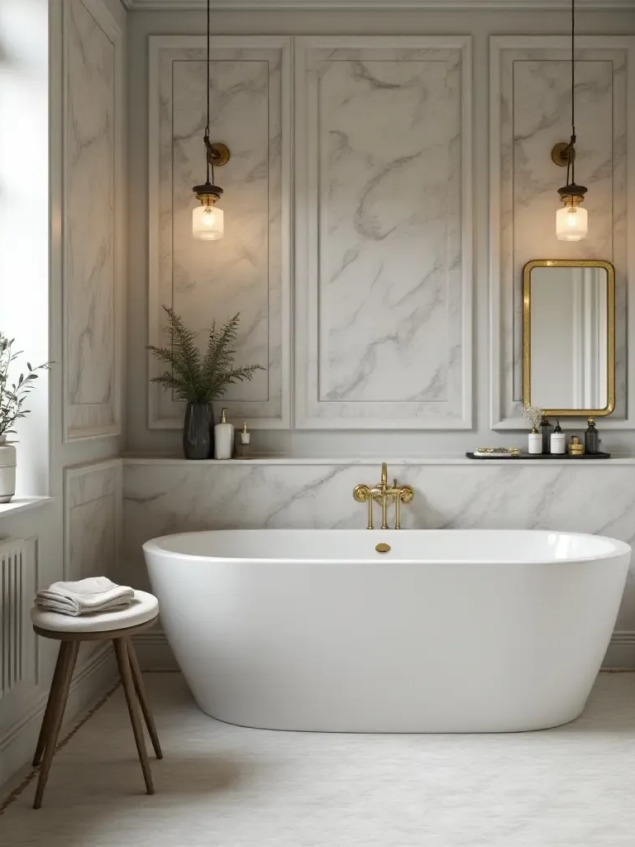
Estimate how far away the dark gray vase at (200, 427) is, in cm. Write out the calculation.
Edges: (199, 402), (197, 460)
True span ≈ 25.4 cm
Span in pixels = sqrt((199 - 197)^2 + (460 - 402)^2) = 58 px
Focal length ≈ 860 px
Depth = focal length * true span / span in pixels = 860 * 25.4 / 58 = 376.6 cm
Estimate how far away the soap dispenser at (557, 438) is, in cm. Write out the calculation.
Edges: (558, 421), (558, 455)
True span ≈ 15.2 cm
Span in pixels = 455 - 421 = 34 px
Depth = focal length * true span / span in pixels = 860 * 15.2 / 34 = 384.5 cm
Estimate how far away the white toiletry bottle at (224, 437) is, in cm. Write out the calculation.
Edges: (224, 408), (224, 459)
True span ≈ 22.7 cm
Span in pixels = 459 - 408 = 51 px
Depth = focal length * true span / span in pixels = 860 * 22.7 / 51 = 382.8 cm
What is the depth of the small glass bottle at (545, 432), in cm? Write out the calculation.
Edges: (545, 415), (545, 454)
True span ≈ 17.9 cm
Span in pixels = 454 - 415 = 39 px
Depth = focal length * true span / span in pixels = 860 * 17.9 / 39 = 394.7 cm
